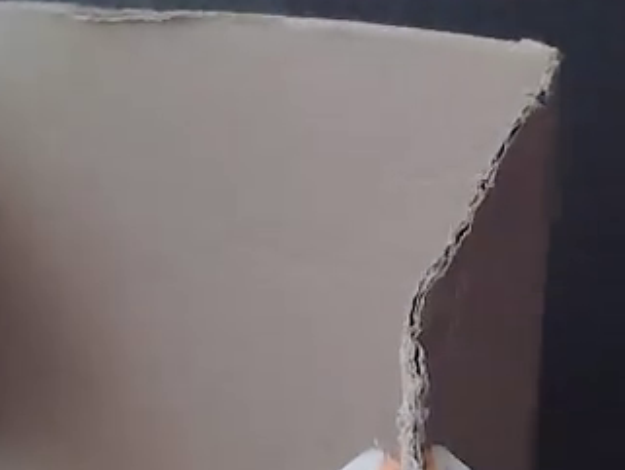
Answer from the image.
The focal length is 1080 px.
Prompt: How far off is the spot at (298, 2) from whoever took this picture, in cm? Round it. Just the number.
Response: 35

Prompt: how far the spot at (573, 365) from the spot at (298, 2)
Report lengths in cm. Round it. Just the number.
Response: 15

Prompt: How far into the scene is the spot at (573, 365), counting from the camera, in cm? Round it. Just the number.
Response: 29

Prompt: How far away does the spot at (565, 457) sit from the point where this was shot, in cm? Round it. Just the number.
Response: 28

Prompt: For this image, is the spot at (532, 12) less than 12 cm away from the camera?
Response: no

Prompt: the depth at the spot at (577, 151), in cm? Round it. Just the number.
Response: 30

